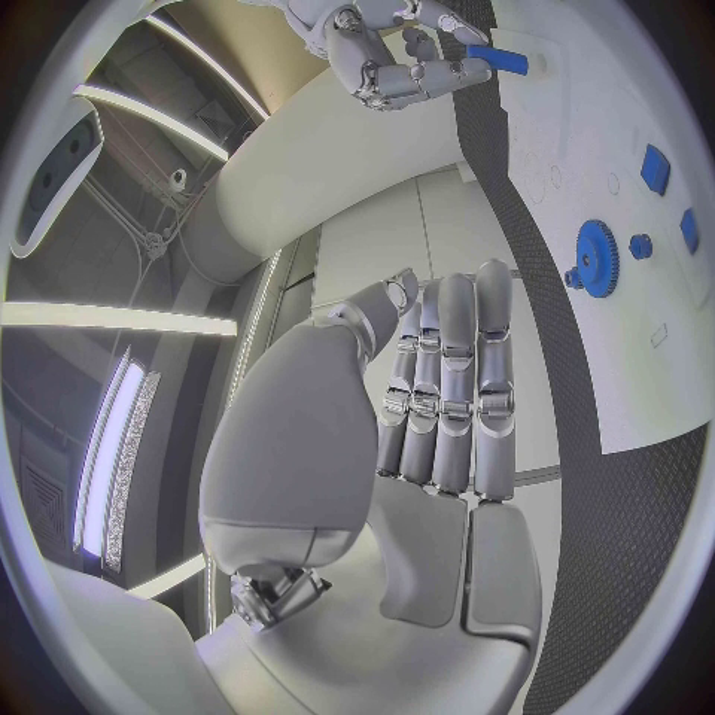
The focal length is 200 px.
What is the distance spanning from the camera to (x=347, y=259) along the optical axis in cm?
141.2

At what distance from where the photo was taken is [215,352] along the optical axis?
1.672 meters

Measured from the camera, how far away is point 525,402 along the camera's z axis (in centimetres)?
77.2

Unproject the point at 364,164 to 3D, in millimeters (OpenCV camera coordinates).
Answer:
(19, -963, 1031)

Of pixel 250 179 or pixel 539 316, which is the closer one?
pixel 539 316

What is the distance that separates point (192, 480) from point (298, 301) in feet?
5.342

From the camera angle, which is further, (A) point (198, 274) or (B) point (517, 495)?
(A) point (198, 274)

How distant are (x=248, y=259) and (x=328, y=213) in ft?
2.770

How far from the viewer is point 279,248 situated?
152.6cm

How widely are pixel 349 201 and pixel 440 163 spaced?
641mm

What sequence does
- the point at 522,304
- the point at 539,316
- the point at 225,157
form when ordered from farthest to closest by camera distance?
the point at 225,157, the point at 522,304, the point at 539,316

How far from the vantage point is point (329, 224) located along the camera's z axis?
164.7cm

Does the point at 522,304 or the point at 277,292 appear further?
the point at 277,292

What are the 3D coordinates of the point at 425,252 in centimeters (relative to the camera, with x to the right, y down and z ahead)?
(40.0, -53.7, 116.3)

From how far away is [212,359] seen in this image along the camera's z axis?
1.633m

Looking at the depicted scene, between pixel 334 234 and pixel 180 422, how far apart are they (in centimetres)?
183.9

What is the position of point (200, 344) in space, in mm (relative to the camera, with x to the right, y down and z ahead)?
(-1500, -111, 1539)

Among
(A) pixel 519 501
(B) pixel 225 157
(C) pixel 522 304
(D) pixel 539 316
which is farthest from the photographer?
(B) pixel 225 157

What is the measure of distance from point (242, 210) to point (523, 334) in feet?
6.421

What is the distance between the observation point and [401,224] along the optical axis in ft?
4.293

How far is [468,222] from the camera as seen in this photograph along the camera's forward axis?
1099mm

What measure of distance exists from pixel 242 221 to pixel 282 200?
38.9 centimetres

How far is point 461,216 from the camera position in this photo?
113.2 centimetres
